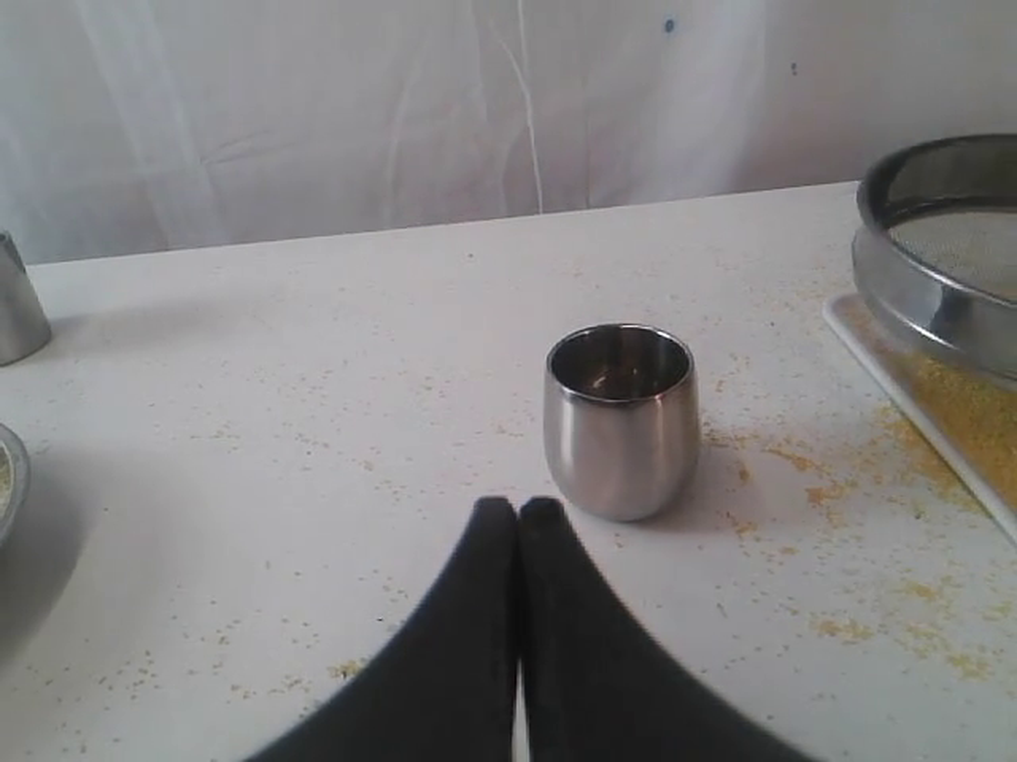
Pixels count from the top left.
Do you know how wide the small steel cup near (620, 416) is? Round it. Looks like 7cm.
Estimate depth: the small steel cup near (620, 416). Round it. It's about 33cm away.
